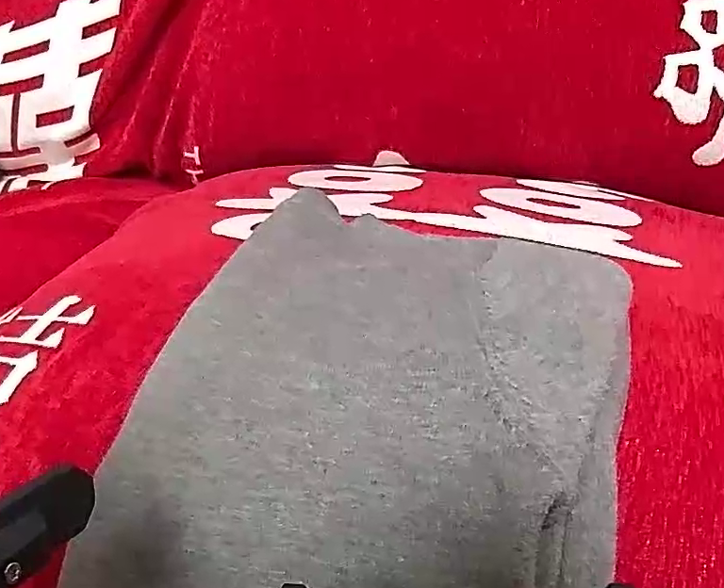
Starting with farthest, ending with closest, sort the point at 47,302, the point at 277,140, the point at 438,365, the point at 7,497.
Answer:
the point at 277,140
the point at 47,302
the point at 438,365
the point at 7,497

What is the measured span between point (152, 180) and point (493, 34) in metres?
0.44

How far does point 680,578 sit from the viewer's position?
18.1cm

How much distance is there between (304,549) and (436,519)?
44mm

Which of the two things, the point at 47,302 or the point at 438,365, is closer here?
the point at 438,365

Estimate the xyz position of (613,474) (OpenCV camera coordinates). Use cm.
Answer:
(8.7, 6.0, 18.0)

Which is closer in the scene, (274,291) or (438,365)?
(438,365)

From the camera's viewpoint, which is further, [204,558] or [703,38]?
[703,38]

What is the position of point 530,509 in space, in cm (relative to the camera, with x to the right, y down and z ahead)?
(5.0, 6.3, 15.9)

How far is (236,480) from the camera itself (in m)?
0.19

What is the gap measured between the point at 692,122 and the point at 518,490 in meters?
0.44

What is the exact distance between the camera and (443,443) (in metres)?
0.19

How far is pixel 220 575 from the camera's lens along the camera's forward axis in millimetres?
172

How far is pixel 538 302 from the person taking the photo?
24.8cm

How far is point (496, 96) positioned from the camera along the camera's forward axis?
0.51m

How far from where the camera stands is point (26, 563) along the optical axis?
0.10m

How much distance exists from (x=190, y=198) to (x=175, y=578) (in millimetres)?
460

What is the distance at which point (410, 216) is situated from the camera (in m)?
0.46

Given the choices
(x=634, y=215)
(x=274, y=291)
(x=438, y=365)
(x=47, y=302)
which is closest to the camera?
(x=438, y=365)

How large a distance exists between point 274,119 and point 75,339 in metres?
0.34

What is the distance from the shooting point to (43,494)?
0.384ft

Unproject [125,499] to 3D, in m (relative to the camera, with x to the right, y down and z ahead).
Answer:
(-0.090, 0.070, 0.194)

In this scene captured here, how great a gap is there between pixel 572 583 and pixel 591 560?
1.1cm
